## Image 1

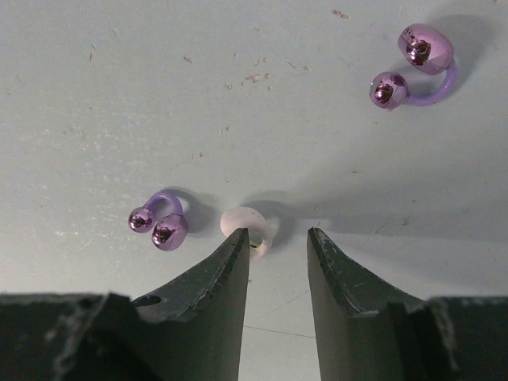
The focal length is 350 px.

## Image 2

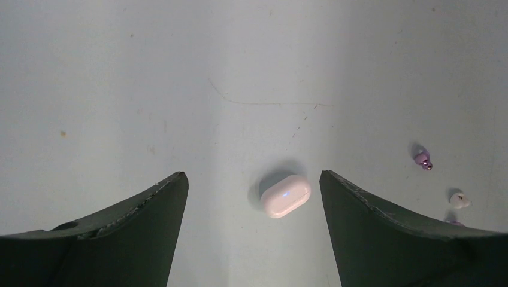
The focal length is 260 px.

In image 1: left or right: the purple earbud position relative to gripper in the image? Left.
